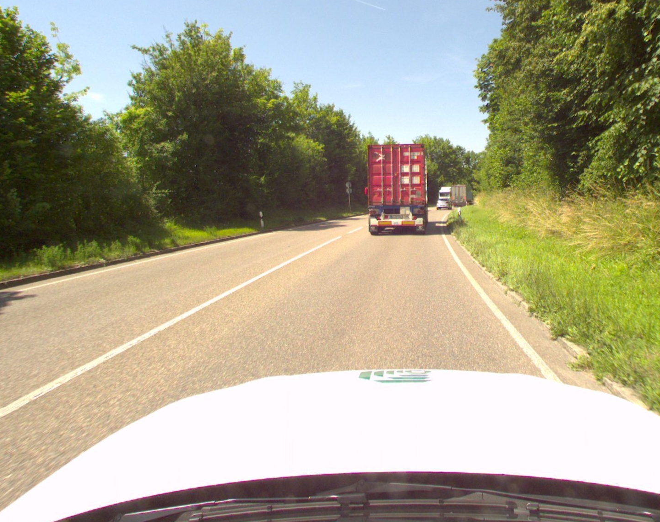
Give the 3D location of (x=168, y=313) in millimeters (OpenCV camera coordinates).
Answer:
(-2031, 634, 6246)

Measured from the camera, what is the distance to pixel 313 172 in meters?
44.4

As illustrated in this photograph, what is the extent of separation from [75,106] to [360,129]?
162 feet

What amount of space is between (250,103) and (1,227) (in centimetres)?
1621

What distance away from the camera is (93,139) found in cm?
1820

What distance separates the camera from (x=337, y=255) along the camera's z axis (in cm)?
1135

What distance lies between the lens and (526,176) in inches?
830

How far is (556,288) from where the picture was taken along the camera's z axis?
5.54 meters

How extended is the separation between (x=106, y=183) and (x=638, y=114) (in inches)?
706

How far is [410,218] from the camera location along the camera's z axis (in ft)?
58.8

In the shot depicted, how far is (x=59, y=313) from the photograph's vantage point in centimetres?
653

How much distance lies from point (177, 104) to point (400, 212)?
13.5 meters

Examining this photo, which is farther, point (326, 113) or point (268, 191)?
point (326, 113)

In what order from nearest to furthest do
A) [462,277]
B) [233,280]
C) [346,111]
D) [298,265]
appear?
1. [462,277]
2. [233,280]
3. [298,265]
4. [346,111]

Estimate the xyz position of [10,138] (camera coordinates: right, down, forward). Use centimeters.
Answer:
(-843, -331, 1283)

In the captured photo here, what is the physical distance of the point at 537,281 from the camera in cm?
607

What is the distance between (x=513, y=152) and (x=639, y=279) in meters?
19.4

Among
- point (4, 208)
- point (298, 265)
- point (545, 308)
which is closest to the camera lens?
point (545, 308)

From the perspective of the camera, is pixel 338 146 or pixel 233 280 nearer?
pixel 233 280

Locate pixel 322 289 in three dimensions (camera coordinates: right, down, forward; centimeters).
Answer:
(-8, 43, 754)

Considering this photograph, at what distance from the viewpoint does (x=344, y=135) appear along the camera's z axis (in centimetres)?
4958

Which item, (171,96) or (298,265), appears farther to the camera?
(171,96)

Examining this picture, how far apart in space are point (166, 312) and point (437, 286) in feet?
13.3
